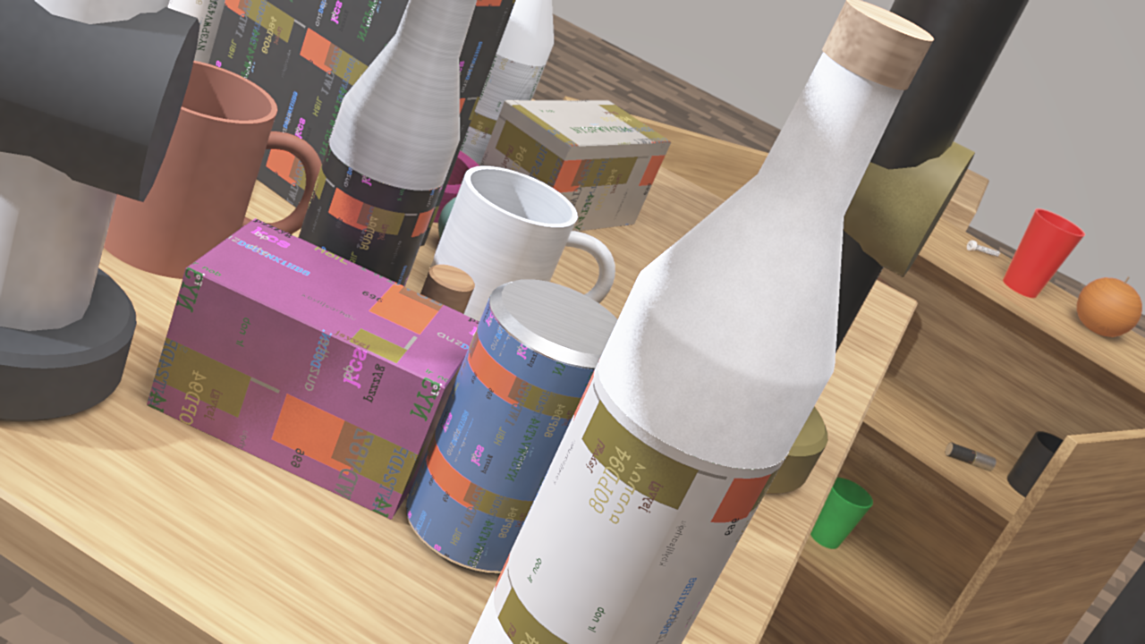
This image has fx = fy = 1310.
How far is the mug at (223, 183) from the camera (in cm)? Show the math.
Real span ≈ 11.2 cm
Opposite edges: (170, 277), (273, 99)
Apparent span = √((273 - 170)² + (277 - 99)²) = 206 px
Depth = focal length × real span / apparent span = 1310 × 11.2 / 206 = 71.2 cm
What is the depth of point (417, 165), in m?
0.628
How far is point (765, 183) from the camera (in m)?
0.430
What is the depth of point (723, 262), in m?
0.430
